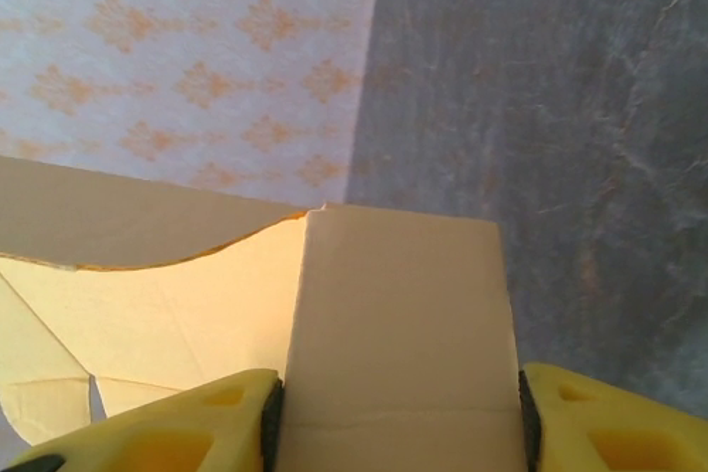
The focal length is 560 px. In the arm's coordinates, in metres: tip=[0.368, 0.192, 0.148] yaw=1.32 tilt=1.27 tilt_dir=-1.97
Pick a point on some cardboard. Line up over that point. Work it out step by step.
Cardboard: pixel (408, 444)
Where the gripper would land: right of the image
Gap right in the image ≈ 0.013 m, after correcting for the viewing angle (in raw pixels, the point is left of the landing spot)
Gap up in the image ≈ 0.001 m
Image right, in the arm's axes = (cos(yaw), sin(yaw)) = (cos(1.32), sin(1.32)) = (0.248, 0.969)
Image up, in the arm's axes = (-sin(yaw), cos(yaw)) = (-0.969, 0.248)
Move = gap right · image right + gap up · image up = 0.013 · (0.248, 0.969) + 0.001 · (-0.969, 0.248) = (0.002, 0.013) m
New position = tip + move = (0.368, 0.192) + (0.002, 0.013) = (0.370, 0.205) m
Distance to move = √(0.002² + 0.013²) = 0.013 m
Lined up before moving (within 0.02 m)? 0.013 < 0.02, so yes
